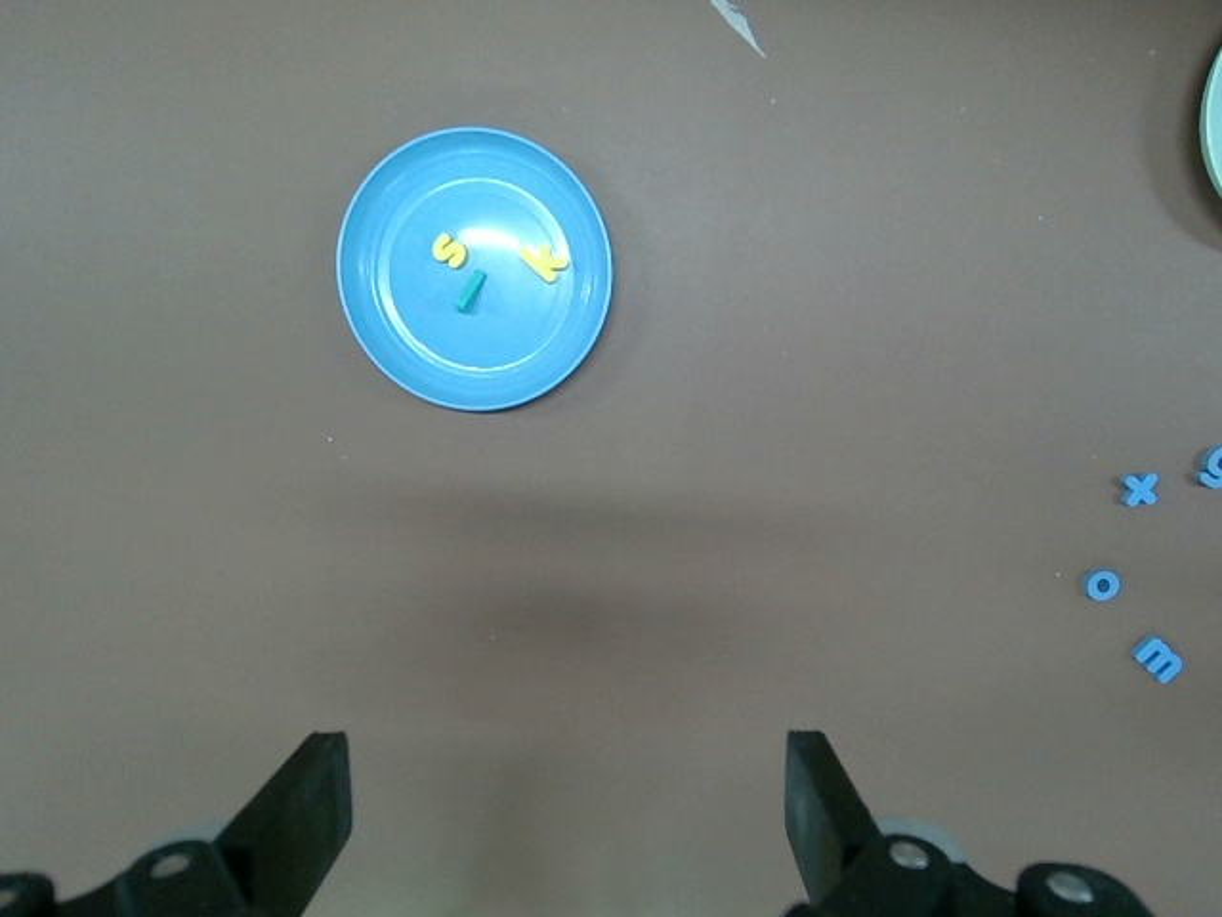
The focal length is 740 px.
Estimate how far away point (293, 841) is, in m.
0.124
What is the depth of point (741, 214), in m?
0.542
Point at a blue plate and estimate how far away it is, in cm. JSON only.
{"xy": [401, 325], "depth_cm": 55.2}
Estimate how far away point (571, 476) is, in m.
0.577
